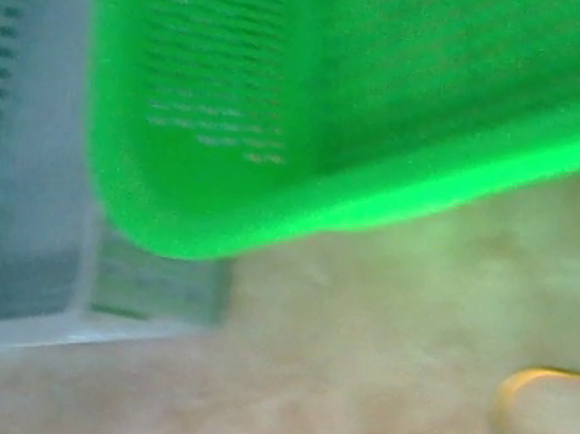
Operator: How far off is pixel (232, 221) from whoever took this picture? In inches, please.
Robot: Somewhere near 8.5 in.
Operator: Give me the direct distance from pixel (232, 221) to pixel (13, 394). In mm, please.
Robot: roughly 265 mm
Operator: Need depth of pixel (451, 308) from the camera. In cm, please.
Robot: That's 26.4 cm.
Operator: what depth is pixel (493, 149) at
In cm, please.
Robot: It's about 16.7 cm away.
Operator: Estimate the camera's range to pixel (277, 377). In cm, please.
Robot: Estimated at 30.5 cm.
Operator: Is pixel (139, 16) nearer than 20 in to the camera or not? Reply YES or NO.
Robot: YES.
